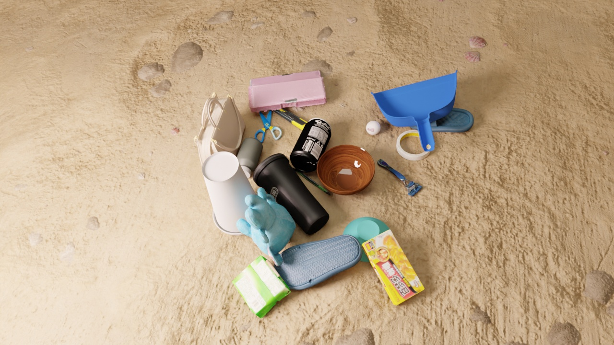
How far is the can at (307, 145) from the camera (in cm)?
119.4
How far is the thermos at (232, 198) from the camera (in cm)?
104.6
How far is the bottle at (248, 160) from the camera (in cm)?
120.7
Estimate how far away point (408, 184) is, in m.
1.150
